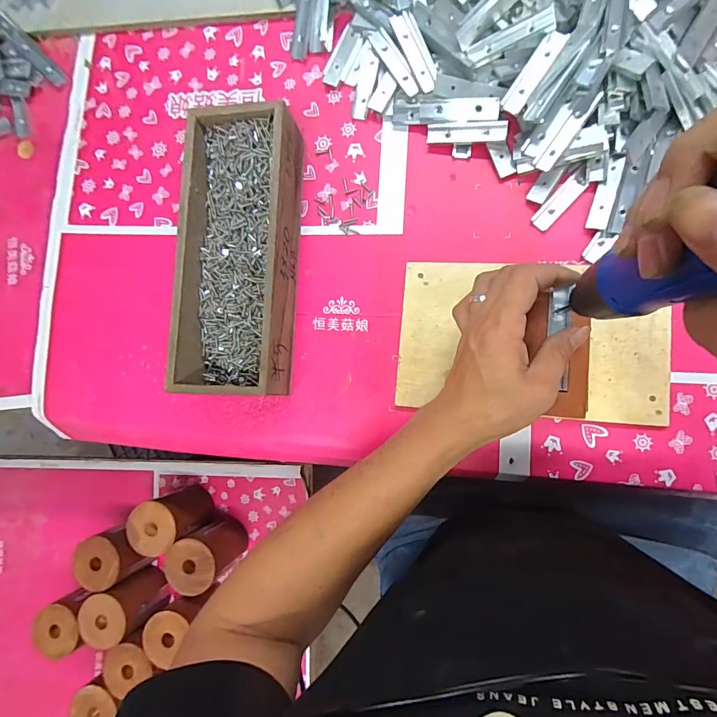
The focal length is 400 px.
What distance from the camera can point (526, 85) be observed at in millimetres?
355

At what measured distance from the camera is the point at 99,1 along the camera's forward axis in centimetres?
52.1

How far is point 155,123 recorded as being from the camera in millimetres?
499

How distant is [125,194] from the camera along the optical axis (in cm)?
49.5

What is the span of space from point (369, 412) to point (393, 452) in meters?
0.119

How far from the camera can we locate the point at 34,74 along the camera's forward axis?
529 mm

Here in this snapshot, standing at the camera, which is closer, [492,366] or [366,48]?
[492,366]

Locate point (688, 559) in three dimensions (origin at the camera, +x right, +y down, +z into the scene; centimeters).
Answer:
(36.2, 22.0, 40.8)

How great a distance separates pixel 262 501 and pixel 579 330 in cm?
58.6

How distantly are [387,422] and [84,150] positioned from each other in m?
0.488

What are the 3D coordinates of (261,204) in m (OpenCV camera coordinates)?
(-0.095, -0.153, 0.412)

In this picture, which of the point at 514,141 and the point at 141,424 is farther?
the point at 141,424

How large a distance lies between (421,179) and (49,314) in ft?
1.498

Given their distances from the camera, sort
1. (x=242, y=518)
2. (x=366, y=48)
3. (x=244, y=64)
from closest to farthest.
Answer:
(x=366, y=48)
(x=244, y=64)
(x=242, y=518)

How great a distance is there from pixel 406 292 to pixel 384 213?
91 mm

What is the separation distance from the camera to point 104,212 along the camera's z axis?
1.617ft

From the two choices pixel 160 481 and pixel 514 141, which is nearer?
pixel 514 141

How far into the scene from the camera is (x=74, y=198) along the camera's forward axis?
506 mm

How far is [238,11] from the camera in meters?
0.483

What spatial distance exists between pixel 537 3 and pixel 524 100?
0.282ft

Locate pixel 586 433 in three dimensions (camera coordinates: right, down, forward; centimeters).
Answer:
(21.3, 7.0, 35.5)

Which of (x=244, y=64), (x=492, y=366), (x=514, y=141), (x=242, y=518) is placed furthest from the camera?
(x=242, y=518)

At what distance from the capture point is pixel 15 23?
541mm
